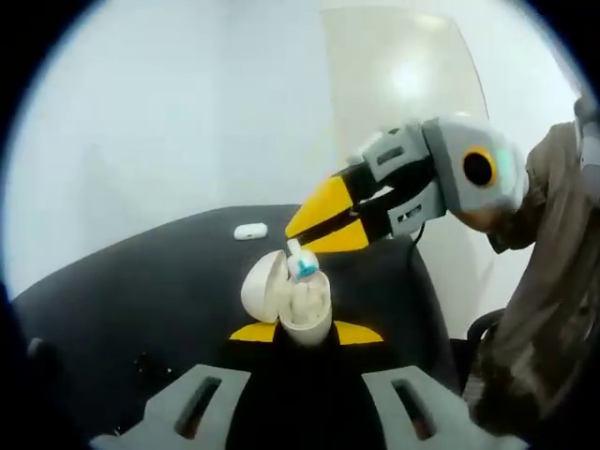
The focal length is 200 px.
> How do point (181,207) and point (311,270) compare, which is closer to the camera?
point (311,270)
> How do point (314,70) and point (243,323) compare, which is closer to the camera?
point (243,323)
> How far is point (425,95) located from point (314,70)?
399 mm
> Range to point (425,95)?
471 mm
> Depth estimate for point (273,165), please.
688 mm
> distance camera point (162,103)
440 mm
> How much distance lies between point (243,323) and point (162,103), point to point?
750 mm
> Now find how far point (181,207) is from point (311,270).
689 mm
